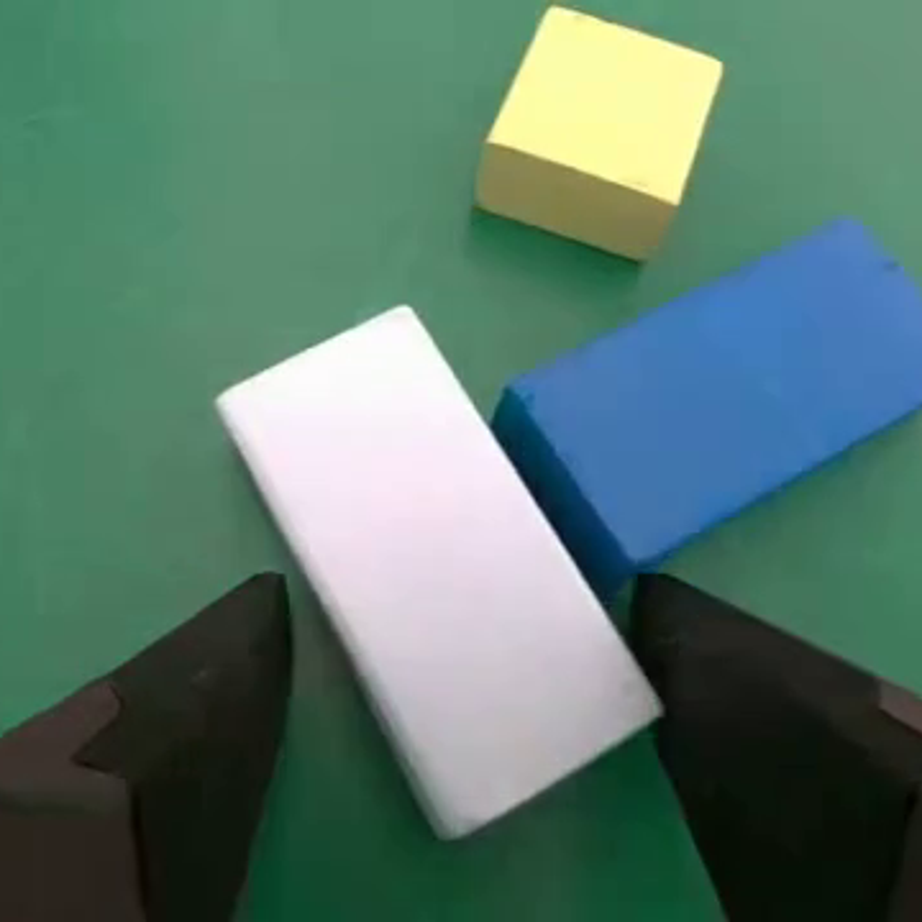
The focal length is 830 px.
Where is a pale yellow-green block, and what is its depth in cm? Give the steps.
Pixel: (595, 131)
Edge pixels: (505, 101), (689, 163)
Apparent size = √((689 − 505)² + (163 − 101)²) = 194 px
Real size ≈ 2.6 cm
Distance from the camera = focal length × real size ÷ apparent size = 830 × 2.6 ÷ 194 = 11.1 cm
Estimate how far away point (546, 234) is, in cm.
12.2
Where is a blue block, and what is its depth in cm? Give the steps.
Pixel: (692, 411)
Edge pixels: (679, 301), (788, 480)
Apparent size = √((788 − 679)² + (480 − 301)²) = 210 px
Real size ≈ 2.5 cm
Distance from the camera = focal length × real size ÷ apparent size = 830 × 2.5 ÷ 210 = 9.9 cm
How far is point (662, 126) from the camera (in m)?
0.112
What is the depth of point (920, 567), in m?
0.107
